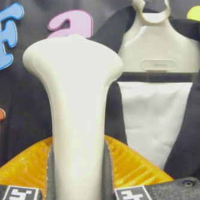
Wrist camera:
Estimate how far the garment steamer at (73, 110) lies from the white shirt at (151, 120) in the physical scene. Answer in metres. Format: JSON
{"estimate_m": 0.108}
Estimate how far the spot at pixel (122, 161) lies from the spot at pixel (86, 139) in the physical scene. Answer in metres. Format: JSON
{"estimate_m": 0.026}
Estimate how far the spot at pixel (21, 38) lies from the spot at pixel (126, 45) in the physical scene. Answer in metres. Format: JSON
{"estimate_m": 0.618}
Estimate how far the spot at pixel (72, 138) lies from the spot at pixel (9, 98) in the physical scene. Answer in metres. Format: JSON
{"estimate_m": 0.631}
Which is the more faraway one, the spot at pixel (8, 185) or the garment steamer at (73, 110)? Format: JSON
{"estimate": "garment steamer at (73, 110)"}
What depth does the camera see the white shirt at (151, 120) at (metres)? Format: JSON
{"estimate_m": 0.199}
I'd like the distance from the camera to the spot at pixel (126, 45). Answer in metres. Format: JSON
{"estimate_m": 0.223}
